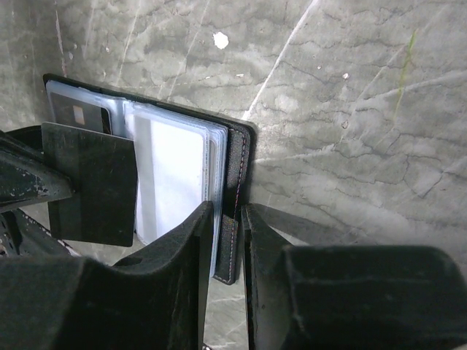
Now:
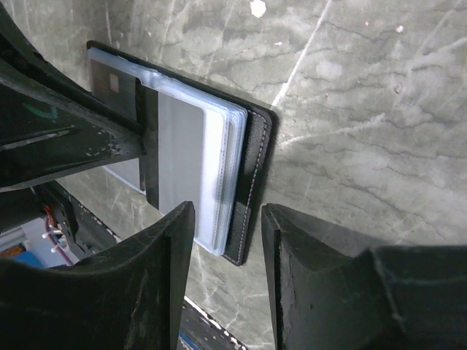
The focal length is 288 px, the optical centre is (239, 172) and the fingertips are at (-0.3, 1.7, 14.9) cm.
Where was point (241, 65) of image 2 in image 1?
[205, 90]
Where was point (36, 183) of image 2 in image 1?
out of view
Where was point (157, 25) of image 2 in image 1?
[116, 43]
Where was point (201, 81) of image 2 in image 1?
[164, 101]
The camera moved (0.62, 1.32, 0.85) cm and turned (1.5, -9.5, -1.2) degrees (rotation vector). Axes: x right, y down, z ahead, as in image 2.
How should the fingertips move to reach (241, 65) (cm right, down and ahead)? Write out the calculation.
In image 1: (205, 90)
Lens distortion: small
Without the rotation = (205, 90) rotated by (-1.5, 9.5, 1.2) degrees = (255, 98)
Shift in y = 98 - 65 = 33 px
Pixels from centre = 98 - 172 = -74 px
Depth = (focal length * move down - pixels from centre * move ahead) / shift = (288 * 1.32 - (-74) * 0.85) / 33 = (380.16 - (-62.9)) / 33 = 443.06 / 33 = 13.4 cm
Right of the camera = (x - centre x) * depth / focal length = (241 - 239) * 13.4 / 288 = 0.1 cm
Down from the camera = (y - centre y) * depth / focal length = (65 - 172) * 13.4 / 288 = -5.0 cm
Offset = (right, down, depth) - fingertips = (0.1, -5.0, 13.4) - (-0.3, 1.7, 14.9) = (0.4, -6.7, -1.5) cm
Between the fingers? no
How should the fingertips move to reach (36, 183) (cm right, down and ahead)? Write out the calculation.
In image 1: out of view, so can't triangulate
Depth by eye: about 16.5 cm
Right of the camera: about -11.8 cm
Down from the camera: about 0.6 cm
Offset = (right, down, depth) - fingertips = (-11.8, 0.6, 16.5) - (-0.3, 1.7, 14.9) = (-11.5, -1.1, 1.6) cm
Between the fingers? no
